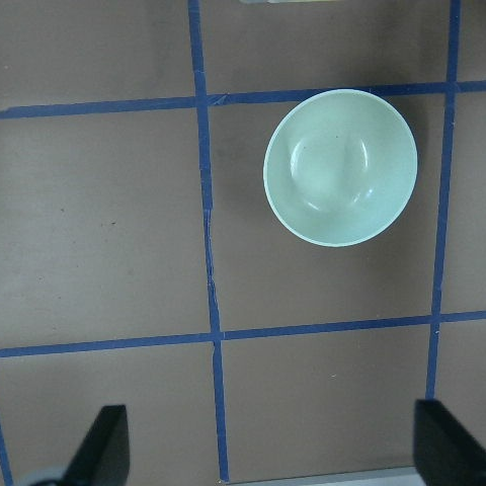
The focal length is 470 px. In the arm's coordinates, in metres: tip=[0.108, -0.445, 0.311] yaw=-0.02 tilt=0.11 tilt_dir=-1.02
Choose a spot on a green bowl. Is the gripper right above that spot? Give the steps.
Green bowl: at (341, 167)
Where the gripper would land: (225, 236)
Error right in the picture ≈ 0.114 m
Error up in the picture ≈ 0.065 m
Picture right, in the arm's axes = (cos(yaw), sin(yaw)) = (cos(-0.02), sin(-0.02)) = (1.000, -0.020)
Picture up, in the arm's axes = (-sin(yaw), cos(yaw)) = (0.020, 1.000)
Move = error right × picture right + error up × picture up = 0.114 × (1.000, -0.020) + 0.065 × (0.020, 1.000) = (0.115, 0.063) m
Goal = tip + move = (0.108, -0.445) + (0.115, 0.063) = (0.223, -0.382) m
Length of the move = √(0.115² + 0.063²) = 0.131 m
Lined up (within 0.02 m)? 0.131 ≥ 0.02, so no
